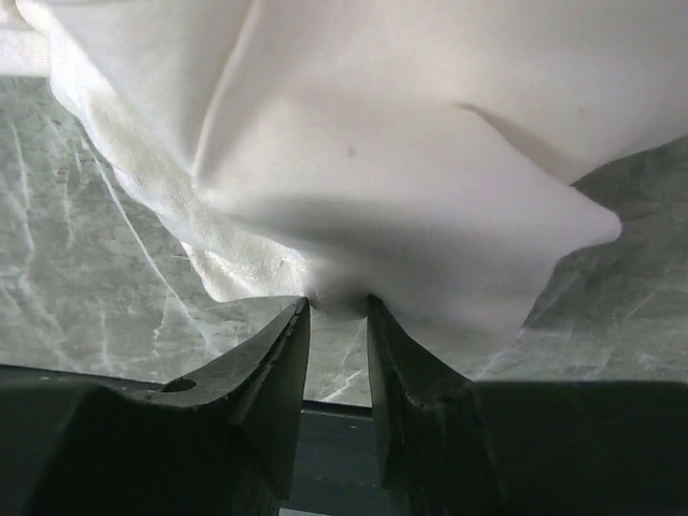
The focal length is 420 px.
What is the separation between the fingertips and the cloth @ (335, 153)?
around 8.5cm
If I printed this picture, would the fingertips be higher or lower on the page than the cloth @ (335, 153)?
lower
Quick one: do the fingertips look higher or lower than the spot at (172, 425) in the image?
higher
